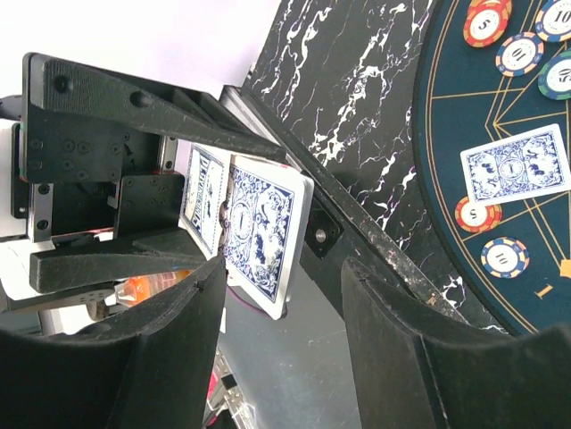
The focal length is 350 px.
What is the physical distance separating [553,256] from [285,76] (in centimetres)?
46.0

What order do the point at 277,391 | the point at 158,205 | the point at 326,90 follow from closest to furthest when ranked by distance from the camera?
1. the point at 158,205
2. the point at 326,90
3. the point at 277,391

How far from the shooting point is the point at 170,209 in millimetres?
246

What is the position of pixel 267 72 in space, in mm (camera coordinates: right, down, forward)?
(-34, -262, 630)

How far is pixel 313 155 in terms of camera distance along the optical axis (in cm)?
56.2

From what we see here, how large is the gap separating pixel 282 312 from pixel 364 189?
36.6 centimetres

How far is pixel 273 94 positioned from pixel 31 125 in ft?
1.649

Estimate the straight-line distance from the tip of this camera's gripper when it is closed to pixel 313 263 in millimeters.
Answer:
437

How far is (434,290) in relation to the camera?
43.2 cm

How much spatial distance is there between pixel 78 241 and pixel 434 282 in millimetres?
383

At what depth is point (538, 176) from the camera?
1.090 ft

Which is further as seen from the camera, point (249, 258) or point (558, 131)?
point (558, 131)

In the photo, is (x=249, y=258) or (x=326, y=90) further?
(x=326, y=90)

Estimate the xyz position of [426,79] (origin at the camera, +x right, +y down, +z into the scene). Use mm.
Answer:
(166, -164, 411)

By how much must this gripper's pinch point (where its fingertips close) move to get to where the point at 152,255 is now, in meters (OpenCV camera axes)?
(-0.077, 0.002, 0.056)

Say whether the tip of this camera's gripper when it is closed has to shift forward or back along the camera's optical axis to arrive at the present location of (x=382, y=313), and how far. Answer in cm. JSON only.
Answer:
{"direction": "back", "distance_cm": 6.2}

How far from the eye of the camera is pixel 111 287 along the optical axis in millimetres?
494

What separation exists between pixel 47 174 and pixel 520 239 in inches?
15.82

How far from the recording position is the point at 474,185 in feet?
1.225

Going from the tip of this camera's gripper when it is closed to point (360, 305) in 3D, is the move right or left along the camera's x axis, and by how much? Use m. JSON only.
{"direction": "right", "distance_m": 0.025}

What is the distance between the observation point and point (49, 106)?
0.155 metres

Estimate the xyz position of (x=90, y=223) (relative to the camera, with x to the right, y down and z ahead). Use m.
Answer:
(-0.122, 0.004, 0.217)

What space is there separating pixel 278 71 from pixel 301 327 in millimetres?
449

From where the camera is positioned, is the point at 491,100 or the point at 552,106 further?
the point at 491,100

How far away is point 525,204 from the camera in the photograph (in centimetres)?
34.5

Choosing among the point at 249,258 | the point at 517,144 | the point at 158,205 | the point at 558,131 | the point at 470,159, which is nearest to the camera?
the point at 249,258

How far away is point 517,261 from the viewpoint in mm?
346
